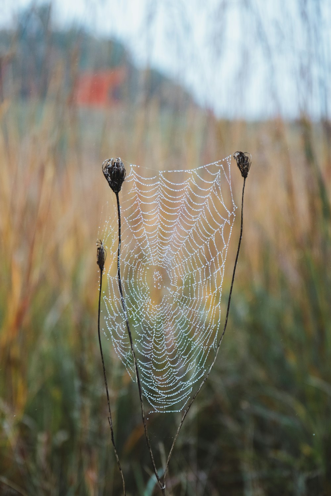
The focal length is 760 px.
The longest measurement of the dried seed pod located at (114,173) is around 3.6cm.
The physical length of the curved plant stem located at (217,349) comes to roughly 36.2cm.
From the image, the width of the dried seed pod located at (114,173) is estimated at 2.2cm.
